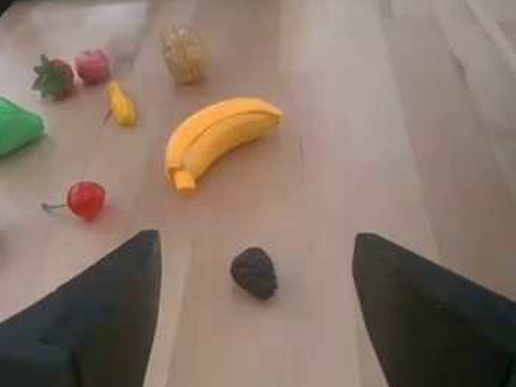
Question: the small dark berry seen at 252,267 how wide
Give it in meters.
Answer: approx. 0.027 meters

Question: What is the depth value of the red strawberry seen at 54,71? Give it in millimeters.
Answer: approx. 438 millimeters

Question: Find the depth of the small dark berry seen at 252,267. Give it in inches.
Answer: approx. 10.1 inches

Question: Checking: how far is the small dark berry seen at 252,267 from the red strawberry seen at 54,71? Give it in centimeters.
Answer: approx. 28.9 centimeters

